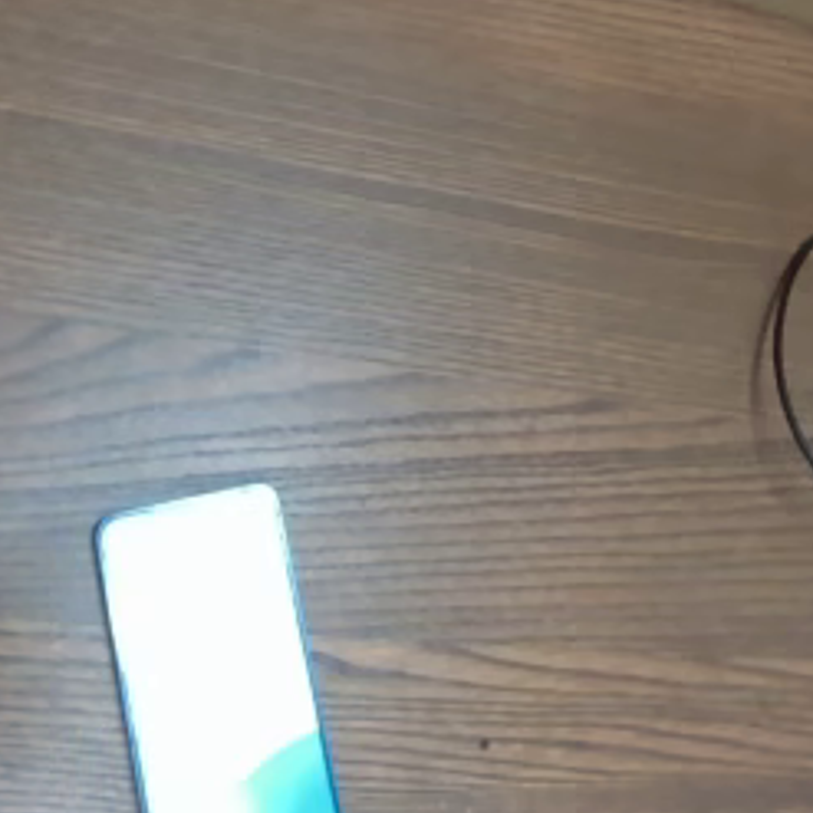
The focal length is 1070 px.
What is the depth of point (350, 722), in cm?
44.5
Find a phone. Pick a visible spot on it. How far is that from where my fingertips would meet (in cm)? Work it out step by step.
Where the fingertips would meet: pixel (357, 647), depth ≈ 9.5 cm
Phone: pixel (202, 594), depth ≈ 42.9 cm
Ahead = object depth - fingertip depth = 42.9 - 9.5 = 33.4 cm
Right of the fingertips ≈ -6.6 cm
Down from the fingertips ≈ 9.7 cm
Total distance = √(ahead² + right² + down²) = √(33.4² + (-6.6)² + 9.7²) = 35.4 cm
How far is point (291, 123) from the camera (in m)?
0.513
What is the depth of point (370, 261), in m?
0.508
